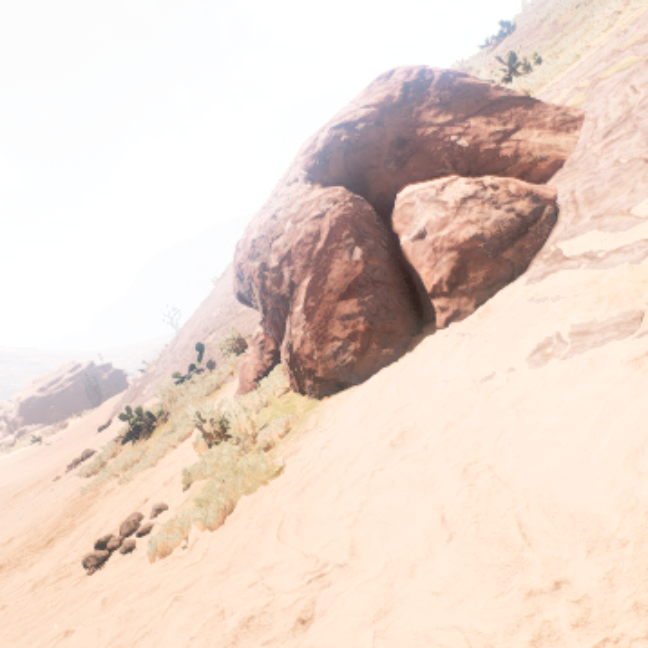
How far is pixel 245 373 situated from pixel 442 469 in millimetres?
4122

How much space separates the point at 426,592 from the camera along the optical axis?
210cm

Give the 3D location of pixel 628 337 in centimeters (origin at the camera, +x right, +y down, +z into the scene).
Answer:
(149, 8, 311)

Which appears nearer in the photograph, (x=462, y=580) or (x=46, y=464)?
(x=462, y=580)

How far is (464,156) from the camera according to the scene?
579cm

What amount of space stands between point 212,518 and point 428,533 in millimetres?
1756

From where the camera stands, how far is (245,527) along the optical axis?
11.1 feet

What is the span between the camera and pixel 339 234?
17.0 ft

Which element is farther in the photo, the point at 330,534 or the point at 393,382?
the point at 393,382

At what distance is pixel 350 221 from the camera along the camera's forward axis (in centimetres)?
525

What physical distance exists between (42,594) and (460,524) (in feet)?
10.7

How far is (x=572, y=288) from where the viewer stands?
389 cm

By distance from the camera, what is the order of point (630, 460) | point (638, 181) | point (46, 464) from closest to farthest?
point (630, 460) → point (638, 181) → point (46, 464)

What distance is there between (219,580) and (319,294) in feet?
8.93

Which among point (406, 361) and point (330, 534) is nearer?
point (330, 534)

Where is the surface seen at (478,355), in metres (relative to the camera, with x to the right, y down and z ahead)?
(0.96, 0.22, 3.87)

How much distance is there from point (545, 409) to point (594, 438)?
40cm

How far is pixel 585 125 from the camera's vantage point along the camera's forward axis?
5.87 metres

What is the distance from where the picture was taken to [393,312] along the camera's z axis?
4.91m

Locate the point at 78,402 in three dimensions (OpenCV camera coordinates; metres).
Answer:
(-22.62, 7.29, 50.40)

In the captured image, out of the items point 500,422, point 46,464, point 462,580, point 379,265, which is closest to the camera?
point 462,580

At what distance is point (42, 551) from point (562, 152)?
20.2 feet

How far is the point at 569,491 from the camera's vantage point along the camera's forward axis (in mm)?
2290
